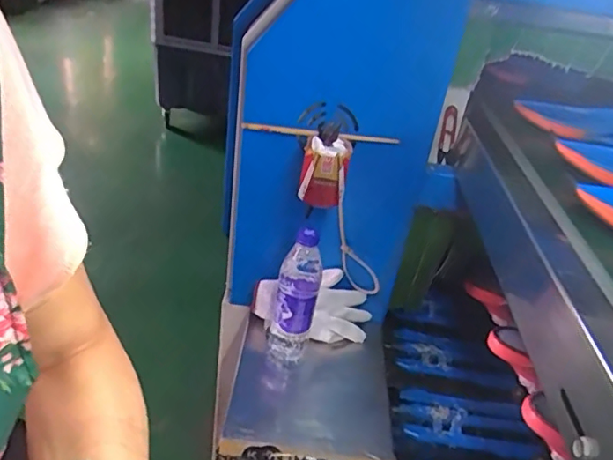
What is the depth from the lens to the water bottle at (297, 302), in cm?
82.2
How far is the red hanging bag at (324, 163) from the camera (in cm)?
76.7
